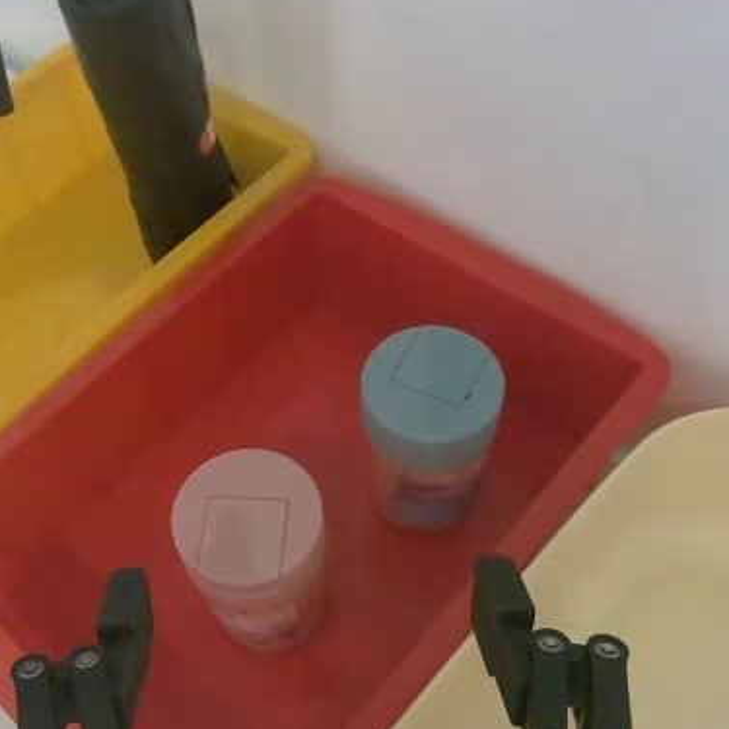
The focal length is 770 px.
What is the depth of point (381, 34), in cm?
29.2
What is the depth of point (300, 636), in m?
0.294
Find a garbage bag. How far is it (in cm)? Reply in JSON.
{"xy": [133, 24], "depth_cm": 27.2}
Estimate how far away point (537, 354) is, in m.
0.311
